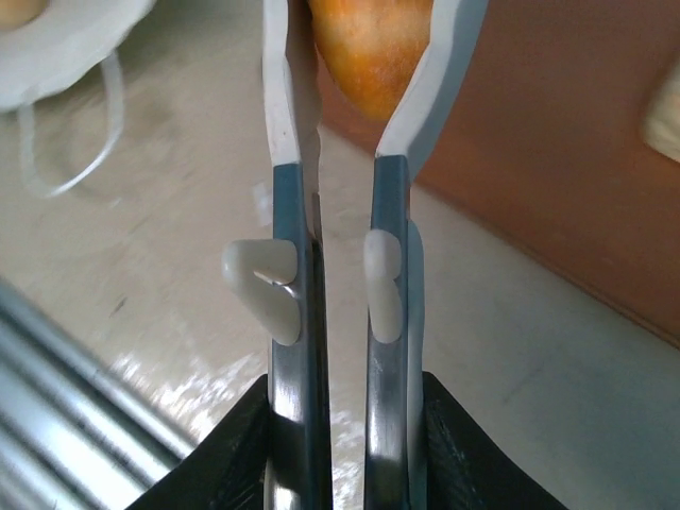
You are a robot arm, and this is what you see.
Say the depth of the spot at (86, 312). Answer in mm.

283 millimetres

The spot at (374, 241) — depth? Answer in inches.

3 inches

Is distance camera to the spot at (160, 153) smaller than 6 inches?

no

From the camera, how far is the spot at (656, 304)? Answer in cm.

25 centimetres

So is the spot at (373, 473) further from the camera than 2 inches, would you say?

yes

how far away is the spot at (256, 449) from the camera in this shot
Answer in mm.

71 millimetres

